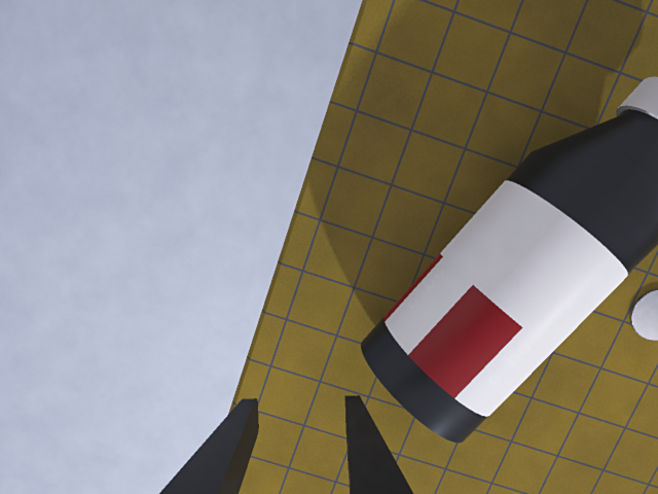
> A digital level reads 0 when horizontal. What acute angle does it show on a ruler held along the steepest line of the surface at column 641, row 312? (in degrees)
0 deg
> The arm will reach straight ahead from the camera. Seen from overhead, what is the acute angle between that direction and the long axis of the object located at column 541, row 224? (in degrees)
37 deg
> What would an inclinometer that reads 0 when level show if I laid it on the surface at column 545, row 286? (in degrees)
7 deg
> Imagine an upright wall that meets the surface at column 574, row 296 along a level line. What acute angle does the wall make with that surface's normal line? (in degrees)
16 deg
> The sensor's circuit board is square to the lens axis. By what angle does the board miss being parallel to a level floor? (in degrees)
12 deg
